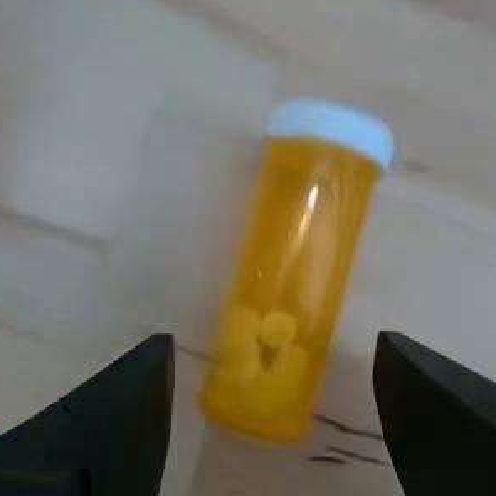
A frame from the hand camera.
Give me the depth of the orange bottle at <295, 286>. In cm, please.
10.9

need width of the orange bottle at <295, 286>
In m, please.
0.022

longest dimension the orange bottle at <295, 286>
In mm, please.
68

